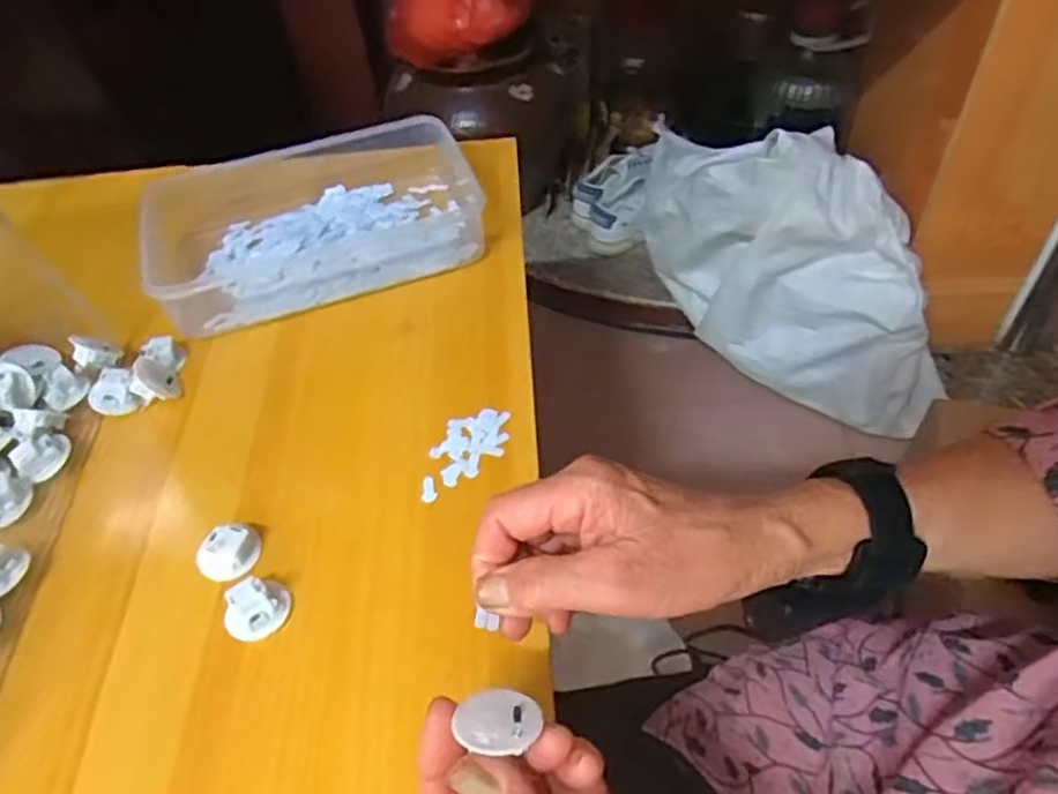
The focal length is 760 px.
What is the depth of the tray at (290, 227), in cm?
58.2
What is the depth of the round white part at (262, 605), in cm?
38.7
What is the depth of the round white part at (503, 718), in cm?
28.3
